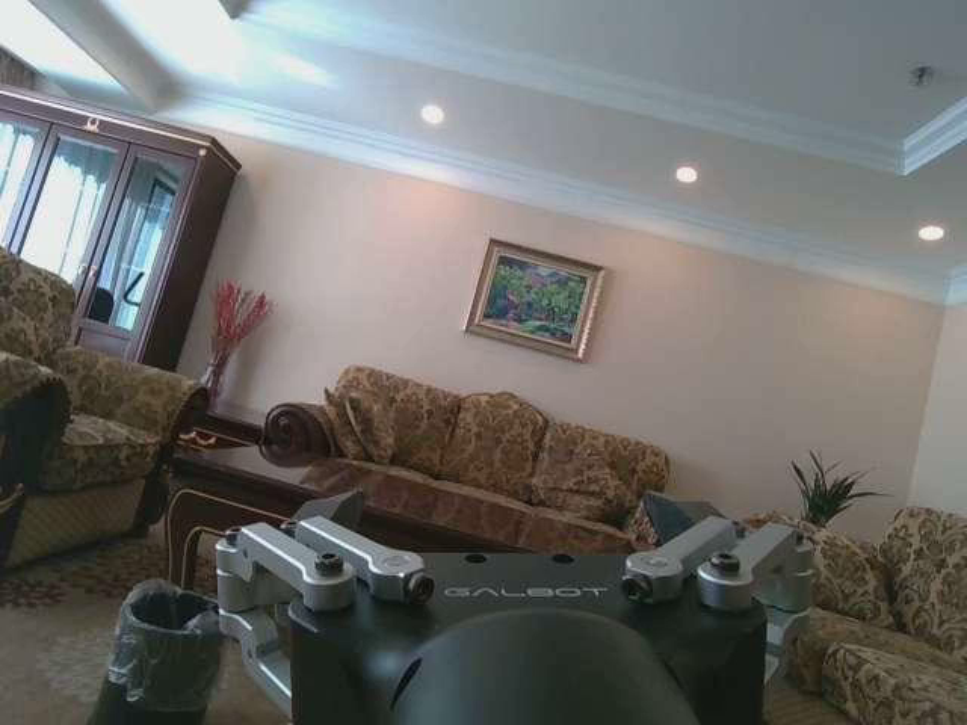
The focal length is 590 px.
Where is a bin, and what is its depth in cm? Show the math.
Location: (163, 648)
Endpoints: (112, 648), (217, 678)
Apparent size = √((217 − 112)² + (678 − 648)²) = 109 px
Actual size ≈ 21.6 cm
Depth = focal length × actual size ÷ apparent size = 590 × 21.6 ÷ 109 = 116.9 cm
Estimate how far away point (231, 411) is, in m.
3.360
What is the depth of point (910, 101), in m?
2.593
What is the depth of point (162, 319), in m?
3.658
